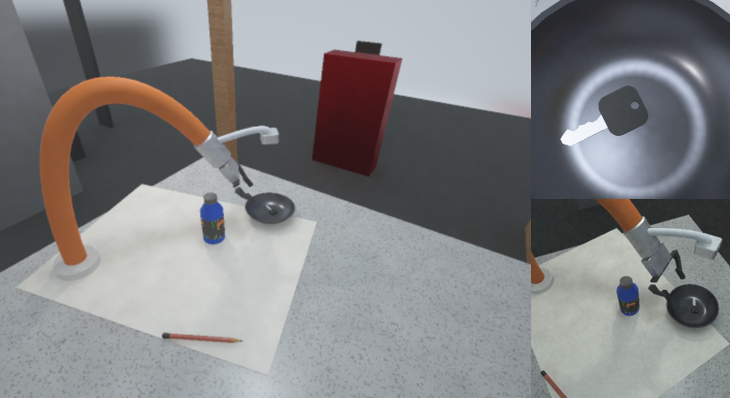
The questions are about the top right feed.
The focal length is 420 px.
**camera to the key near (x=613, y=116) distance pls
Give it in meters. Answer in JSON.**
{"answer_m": 0.204}

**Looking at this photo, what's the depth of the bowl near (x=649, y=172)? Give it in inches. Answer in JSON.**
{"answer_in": 8.1}

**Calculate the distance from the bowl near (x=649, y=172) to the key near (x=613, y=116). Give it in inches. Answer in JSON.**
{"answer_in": 1.3}

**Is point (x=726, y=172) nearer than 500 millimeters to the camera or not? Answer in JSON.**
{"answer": true}

